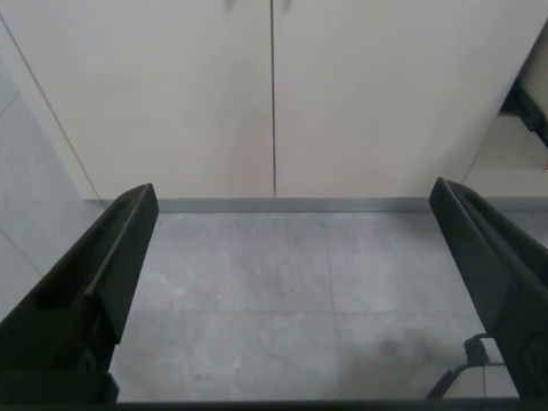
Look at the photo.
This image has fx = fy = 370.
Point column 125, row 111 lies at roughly 0.69 m from the camera.
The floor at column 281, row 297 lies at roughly 0.85 m from the camera.
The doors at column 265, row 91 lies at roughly 0.66 m from the camera.
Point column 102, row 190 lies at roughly 0.86 m from the camera.
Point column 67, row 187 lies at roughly 0.81 m from the camera.
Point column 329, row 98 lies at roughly 0.67 m from the camera.
